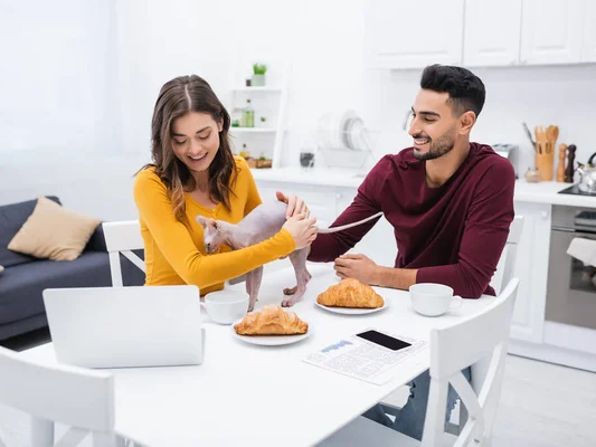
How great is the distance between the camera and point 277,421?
1088mm

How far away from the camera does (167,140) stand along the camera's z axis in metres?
1.77

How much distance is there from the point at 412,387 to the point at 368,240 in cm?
204

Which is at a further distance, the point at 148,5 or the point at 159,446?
the point at 148,5

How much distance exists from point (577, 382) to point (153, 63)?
350 cm

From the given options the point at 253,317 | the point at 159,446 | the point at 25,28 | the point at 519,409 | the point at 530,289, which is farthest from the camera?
the point at 25,28

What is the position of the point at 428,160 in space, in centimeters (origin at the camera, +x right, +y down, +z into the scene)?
(41, -20, 198)

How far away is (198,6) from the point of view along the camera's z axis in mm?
4694

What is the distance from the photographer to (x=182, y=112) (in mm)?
1752

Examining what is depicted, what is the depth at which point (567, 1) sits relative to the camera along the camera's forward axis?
3154mm

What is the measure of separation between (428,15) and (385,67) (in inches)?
16.0

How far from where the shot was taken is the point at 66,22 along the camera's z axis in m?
4.29

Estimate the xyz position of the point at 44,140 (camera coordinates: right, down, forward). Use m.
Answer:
(-1.70, -0.56, 4.23)

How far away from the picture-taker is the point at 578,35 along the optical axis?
3167 mm

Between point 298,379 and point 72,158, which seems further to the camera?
point 72,158

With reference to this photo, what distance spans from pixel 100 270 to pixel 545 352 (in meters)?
2.45

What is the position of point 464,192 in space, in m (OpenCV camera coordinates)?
(0.49, -0.09, 1.90)

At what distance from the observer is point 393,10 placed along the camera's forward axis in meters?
3.68

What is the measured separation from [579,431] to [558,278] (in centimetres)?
84

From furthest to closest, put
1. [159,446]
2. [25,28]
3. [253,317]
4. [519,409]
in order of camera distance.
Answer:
[25,28] > [519,409] > [253,317] > [159,446]

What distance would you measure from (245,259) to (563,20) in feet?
7.79

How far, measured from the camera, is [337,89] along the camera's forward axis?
440cm

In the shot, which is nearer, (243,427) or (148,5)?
(243,427)
